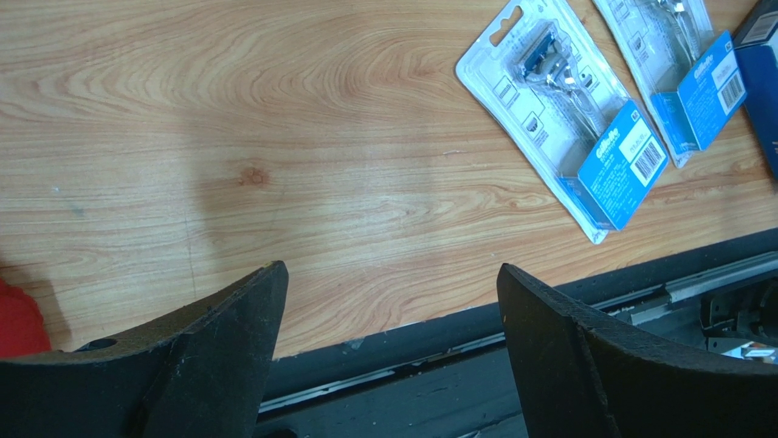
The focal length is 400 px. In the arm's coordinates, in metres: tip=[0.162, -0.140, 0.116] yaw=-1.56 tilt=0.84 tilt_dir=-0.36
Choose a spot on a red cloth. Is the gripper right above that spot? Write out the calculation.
Red cloth: pixel (22, 333)
Going straight down, the gripper lands at: (330, 234)
Offset right in the picture: about -0.148 m
Offset up in the picture: about -0.035 m
Picture right, in the arm's axes = (cos(yaw), sin(yaw)) = (cos(-1.56), sin(-1.56)) = (0.011, -1.000)
Picture up, in the arm's axes = (-sin(yaw), cos(yaw)) = (1.000, 0.011)
Move = offset right * picture right + offset up * picture up = -0.148 * (0.011, -1.000) + (-0.035) * (1.000, 0.011) = (-0.037, 0.148) m
New position = tip + move = (0.162, -0.140) + (-0.037, 0.148) = (0.125, 0.008) m
Length of the move = sqrt((-0.037)^2 + 0.148^2) = 0.153 m
Lined up (within 0.02 m)? 0.153 >= 0.02, so no
